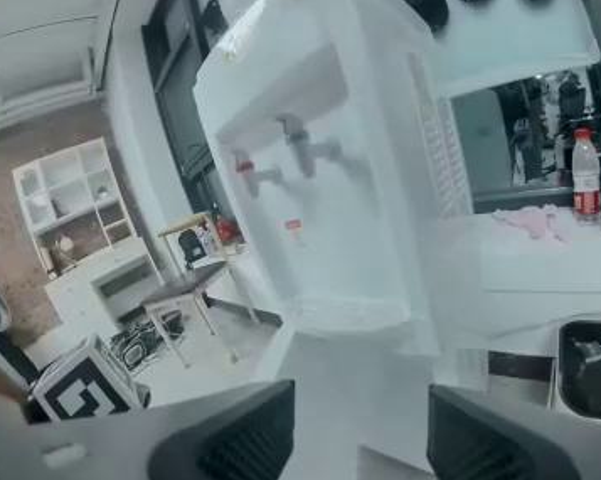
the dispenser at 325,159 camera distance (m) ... 0.29
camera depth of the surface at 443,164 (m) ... 0.30
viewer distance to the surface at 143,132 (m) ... 1.99
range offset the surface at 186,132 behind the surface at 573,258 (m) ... 1.58
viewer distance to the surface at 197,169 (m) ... 1.97
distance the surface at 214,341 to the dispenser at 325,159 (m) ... 1.45
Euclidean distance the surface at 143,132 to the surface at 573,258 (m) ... 2.65
